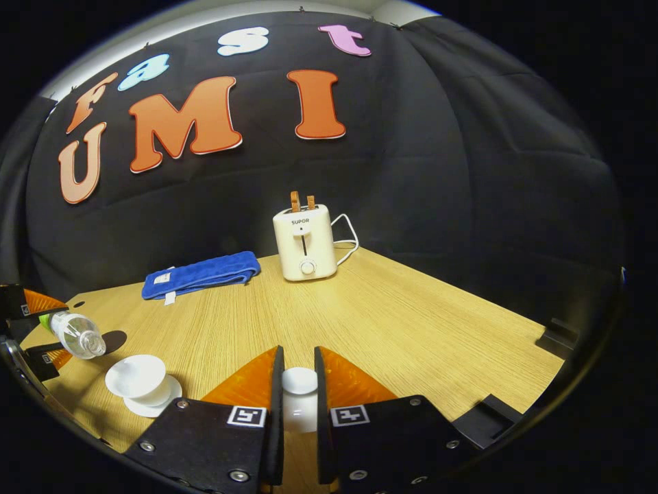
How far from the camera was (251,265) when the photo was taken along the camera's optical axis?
2.016 feet

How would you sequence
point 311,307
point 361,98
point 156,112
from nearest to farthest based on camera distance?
point 311,307, point 156,112, point 361,98

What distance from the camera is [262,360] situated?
0.12 m

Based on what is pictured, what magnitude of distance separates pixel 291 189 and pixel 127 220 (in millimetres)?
583

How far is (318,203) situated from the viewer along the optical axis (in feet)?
2.40

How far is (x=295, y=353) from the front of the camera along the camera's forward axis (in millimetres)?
247

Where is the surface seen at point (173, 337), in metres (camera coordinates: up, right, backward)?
(-0.180, -0.260, -0.277)

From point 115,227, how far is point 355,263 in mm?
807

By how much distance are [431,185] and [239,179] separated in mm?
626

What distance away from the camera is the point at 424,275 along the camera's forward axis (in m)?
0.43

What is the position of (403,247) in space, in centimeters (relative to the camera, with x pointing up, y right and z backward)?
(0.0, 27.3, -77.2)

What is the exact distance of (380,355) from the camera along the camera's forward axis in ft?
0.74

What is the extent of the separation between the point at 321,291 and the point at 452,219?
0.53 m

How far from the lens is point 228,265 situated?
613 millimetres

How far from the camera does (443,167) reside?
620 millimetres

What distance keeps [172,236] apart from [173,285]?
0.20 metres

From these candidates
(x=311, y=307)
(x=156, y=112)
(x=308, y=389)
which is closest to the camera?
(x=308, y=389)

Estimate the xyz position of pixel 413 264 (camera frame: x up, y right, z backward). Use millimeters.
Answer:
(-70, 315, -768)

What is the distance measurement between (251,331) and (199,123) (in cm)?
68.1

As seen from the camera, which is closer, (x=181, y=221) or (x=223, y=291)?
(x=223, y=291)

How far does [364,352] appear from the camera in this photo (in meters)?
0.23

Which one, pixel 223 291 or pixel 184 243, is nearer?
pixel 223 291

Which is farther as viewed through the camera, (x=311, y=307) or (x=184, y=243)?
(x=184, y=243)
